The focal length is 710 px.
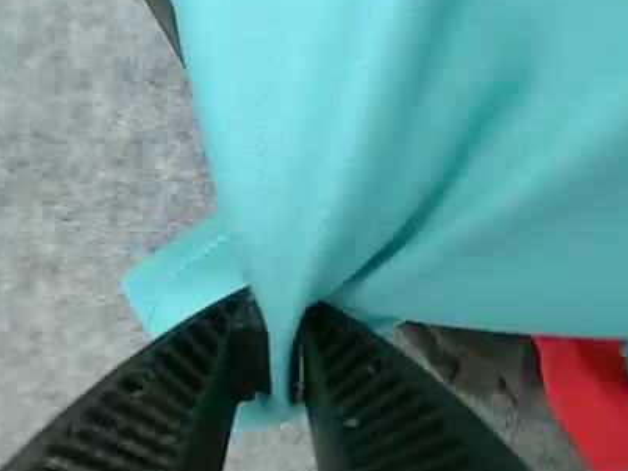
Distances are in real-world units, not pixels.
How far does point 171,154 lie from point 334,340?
11.7 cm

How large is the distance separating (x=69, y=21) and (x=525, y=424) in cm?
18.8

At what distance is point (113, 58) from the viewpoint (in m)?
0.206

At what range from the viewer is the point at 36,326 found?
0.732 feet

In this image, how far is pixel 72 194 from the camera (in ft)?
0.703

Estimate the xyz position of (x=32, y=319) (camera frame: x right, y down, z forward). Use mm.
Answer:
(-87, 26, 223)

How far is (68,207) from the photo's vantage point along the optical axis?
0.215m

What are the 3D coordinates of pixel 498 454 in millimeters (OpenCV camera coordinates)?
(22, 26, 90)

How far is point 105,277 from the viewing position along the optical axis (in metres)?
0.221

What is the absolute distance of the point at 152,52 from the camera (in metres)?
0.206

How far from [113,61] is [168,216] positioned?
4.9 centimetres

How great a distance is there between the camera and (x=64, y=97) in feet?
0.682

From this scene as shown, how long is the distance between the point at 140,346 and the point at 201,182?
0.182 ft

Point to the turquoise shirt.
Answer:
(475,58)

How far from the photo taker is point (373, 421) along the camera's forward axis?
9.6 centimetres

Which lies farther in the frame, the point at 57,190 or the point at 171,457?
the point at 57,190

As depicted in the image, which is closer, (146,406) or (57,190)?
(146,406)

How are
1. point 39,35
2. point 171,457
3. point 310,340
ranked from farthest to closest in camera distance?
point 39,35
point 310,340
point 171,457
